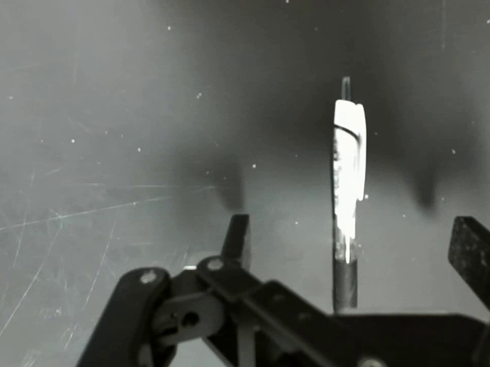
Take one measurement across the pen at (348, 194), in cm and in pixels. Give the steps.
Real span ≈ 1.6 cm
Opposite edges: (332, 194), (363, 194)
Apparent span = 363 - 332 = 31 px
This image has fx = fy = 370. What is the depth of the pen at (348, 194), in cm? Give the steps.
Depth = focal length * real span / apparent span = 370 * 1.6 / 31 = 19.1 cm
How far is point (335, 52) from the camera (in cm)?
16.2
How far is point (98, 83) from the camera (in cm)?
16.2
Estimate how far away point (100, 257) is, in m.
0.187
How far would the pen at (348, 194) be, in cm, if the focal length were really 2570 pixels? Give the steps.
Depth = focal length * real span / apparent span = 2570 * 1.6 / 31 = 132.6 cm
